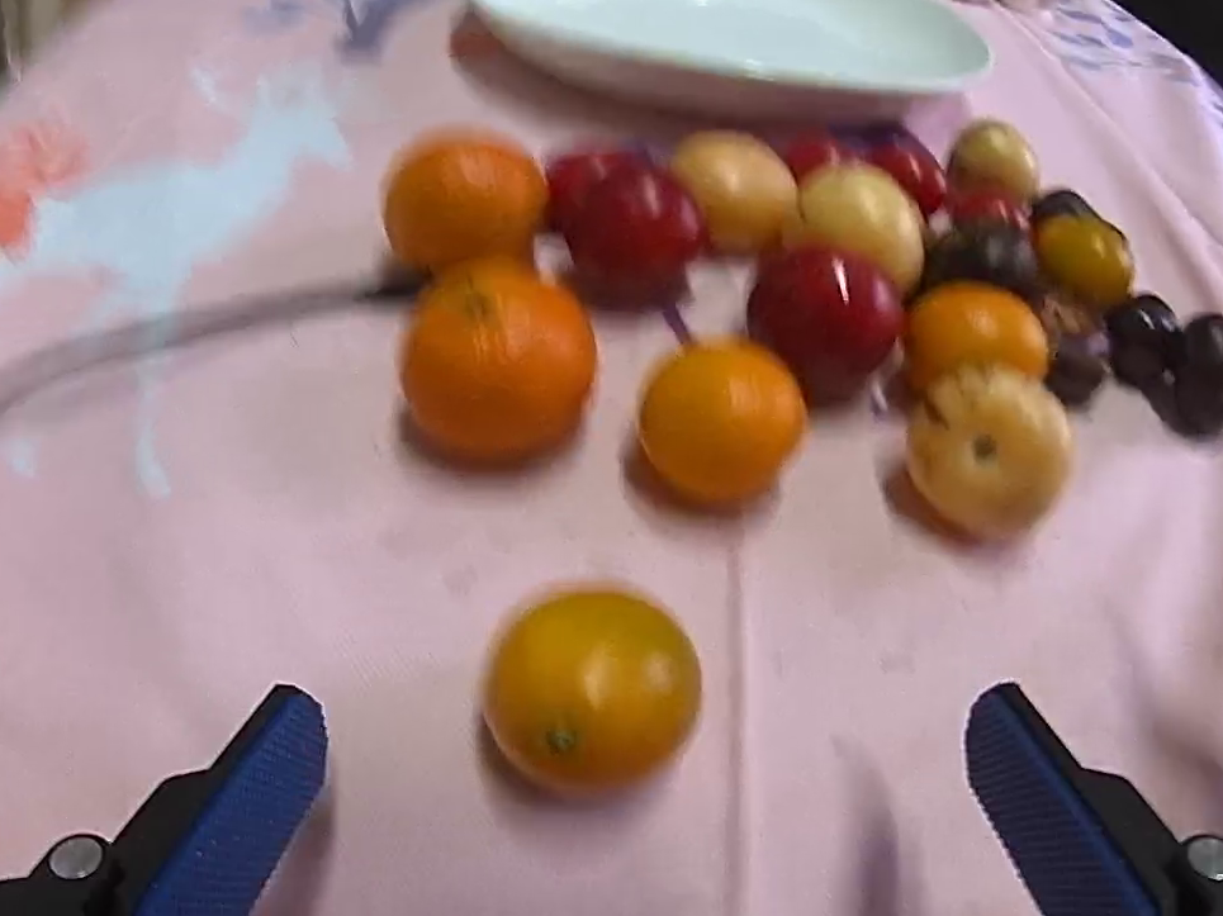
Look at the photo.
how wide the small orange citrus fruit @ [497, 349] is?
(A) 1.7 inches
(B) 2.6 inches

(A) 1.7 inches

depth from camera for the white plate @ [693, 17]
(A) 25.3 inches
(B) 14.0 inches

(B) 14.0 inches

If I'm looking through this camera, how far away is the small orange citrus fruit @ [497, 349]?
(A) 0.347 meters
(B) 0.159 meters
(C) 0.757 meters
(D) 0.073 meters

(B) 0.159 meters

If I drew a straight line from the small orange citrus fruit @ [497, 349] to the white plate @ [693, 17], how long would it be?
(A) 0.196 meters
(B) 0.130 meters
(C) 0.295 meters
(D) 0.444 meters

(C) 0.295 meters

